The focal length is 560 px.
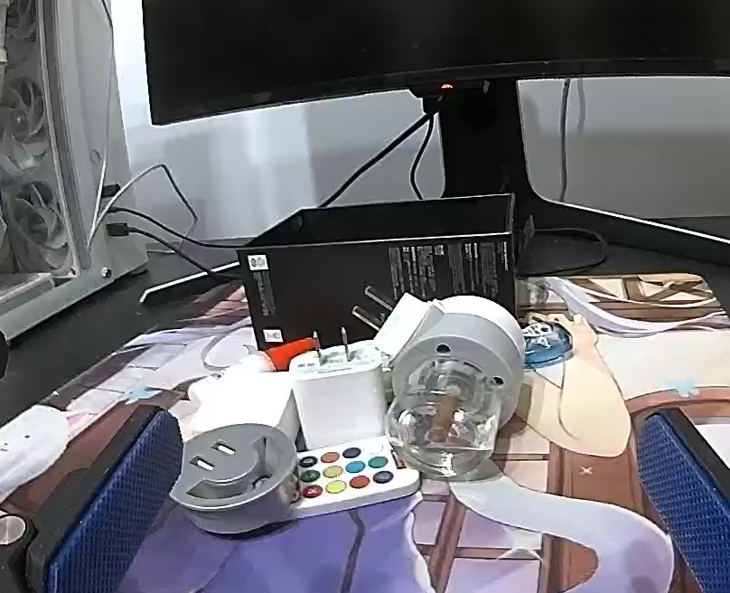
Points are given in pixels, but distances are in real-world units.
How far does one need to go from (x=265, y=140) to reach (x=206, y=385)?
0.631 metres

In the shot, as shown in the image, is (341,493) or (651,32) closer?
(341,493)

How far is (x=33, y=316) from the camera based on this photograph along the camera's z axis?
472 millimetres

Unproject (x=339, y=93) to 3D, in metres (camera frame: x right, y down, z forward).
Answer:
(-0.024, -0.172, 0.451)

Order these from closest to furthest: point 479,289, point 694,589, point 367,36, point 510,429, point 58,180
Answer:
point 694,589 < point 510,429 < point 479,289 < point 367,36 < point 58,180

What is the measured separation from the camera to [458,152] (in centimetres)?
57.4

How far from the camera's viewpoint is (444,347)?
0.232 meters

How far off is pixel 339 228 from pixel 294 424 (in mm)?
216

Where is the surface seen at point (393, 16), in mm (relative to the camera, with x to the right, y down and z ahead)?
(20, -227, 410)

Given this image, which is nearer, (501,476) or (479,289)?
(501,476)

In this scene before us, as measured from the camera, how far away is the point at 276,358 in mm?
322

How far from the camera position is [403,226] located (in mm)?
426

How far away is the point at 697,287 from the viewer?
1.185 feet

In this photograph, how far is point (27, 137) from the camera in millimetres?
515

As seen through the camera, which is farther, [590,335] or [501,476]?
[590,335]

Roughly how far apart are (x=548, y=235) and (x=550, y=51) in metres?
0.213

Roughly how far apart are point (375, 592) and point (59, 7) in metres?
0.591

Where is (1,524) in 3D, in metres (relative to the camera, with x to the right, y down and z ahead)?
(-0.059, 0.037, 0.070)

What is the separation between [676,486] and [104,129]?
0.625m

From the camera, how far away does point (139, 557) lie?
194 mm

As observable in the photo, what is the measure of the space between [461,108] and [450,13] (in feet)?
0.538

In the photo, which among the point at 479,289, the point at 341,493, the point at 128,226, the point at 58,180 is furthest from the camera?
the point at 128,226

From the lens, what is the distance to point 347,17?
1.387 feet
